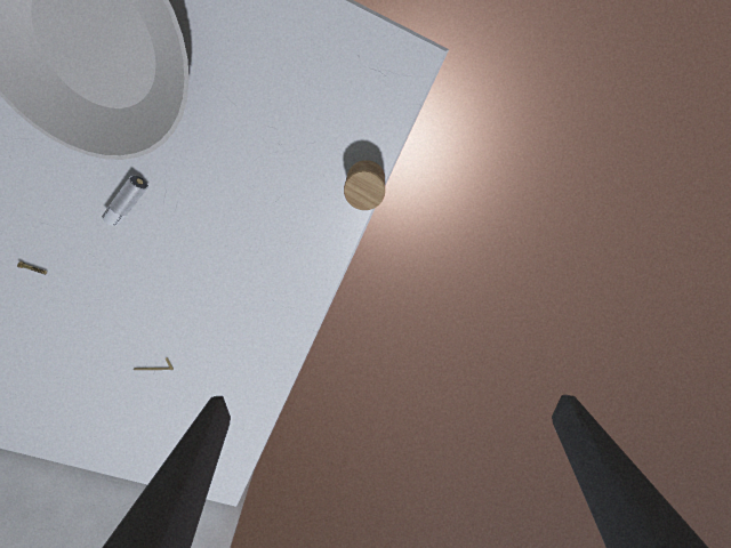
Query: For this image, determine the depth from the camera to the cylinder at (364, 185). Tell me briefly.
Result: The cylinder at (364, 185) sits 10.4 inches from the camera.
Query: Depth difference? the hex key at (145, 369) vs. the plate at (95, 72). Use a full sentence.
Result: From the viewpoint, the hex key at (145, 369) is farther than the plate at (95, 72) by approximately 6.7 inches.
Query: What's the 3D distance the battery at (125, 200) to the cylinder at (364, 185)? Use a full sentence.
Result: Taking depth into account, the battery at (125, 200) and the cylinder at (364, 185) are 7.7 inches apart.
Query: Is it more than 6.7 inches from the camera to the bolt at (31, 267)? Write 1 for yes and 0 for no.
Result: 1
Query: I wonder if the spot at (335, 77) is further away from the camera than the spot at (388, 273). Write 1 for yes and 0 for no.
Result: 0
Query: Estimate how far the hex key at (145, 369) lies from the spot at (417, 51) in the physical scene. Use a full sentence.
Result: Measured in 3D, the distance from the spot at (417, 51) to the hex key at (145, 369) is 16.9 inches.
